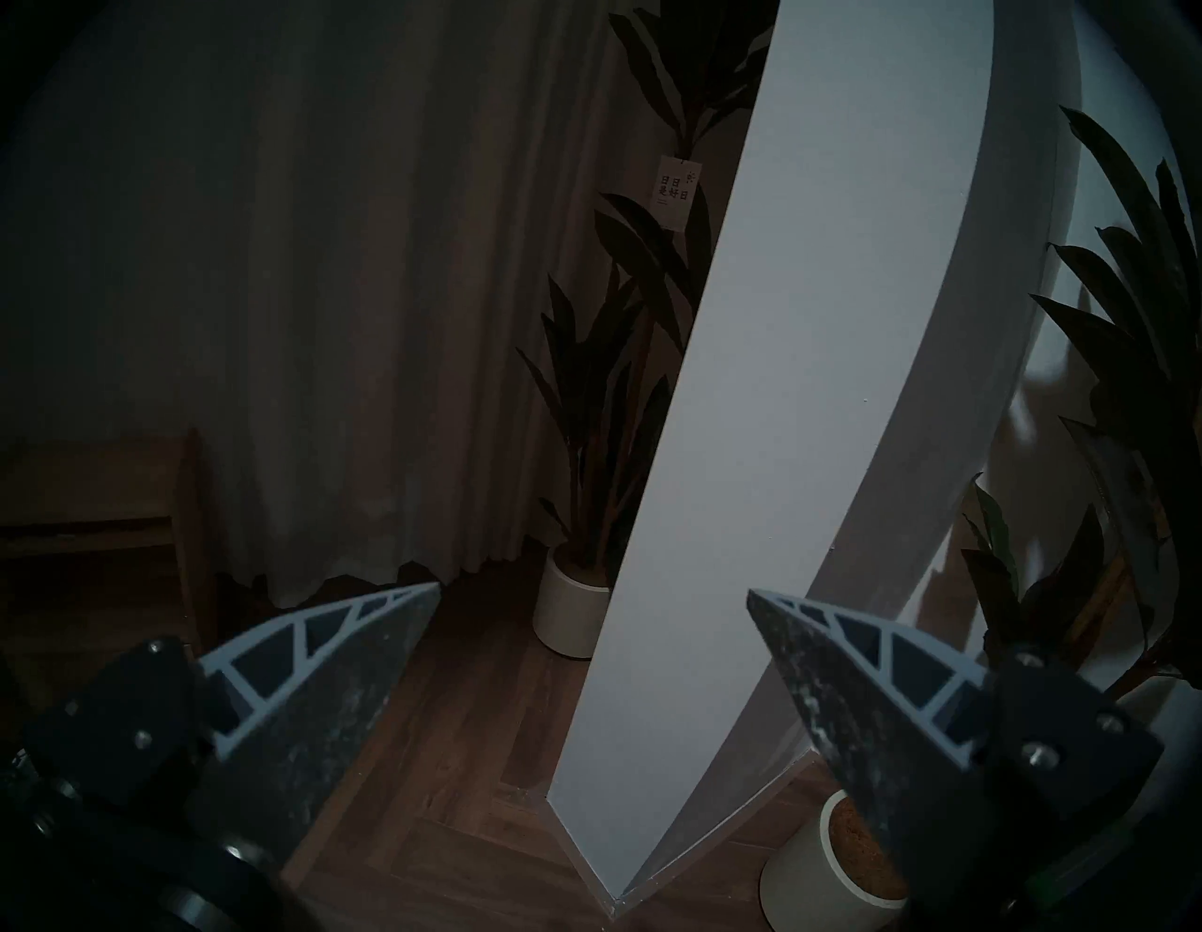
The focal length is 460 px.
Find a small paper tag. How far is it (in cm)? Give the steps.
Position in the image: (674, 190)
Edges: (662, 226), (682, 160)
Apparent size = sqrt((682 - 662)^2 + (226 - 160)^2) = 69 px
True size: about 12.3 cm
Depth = focal length * true size / apparent size = 460 * 12.3 / 69 = 82.0 cm
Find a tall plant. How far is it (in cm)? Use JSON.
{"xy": [658, 273], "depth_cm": 80.1}
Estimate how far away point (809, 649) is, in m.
0.083
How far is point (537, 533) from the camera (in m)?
1.381
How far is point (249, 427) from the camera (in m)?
0.838
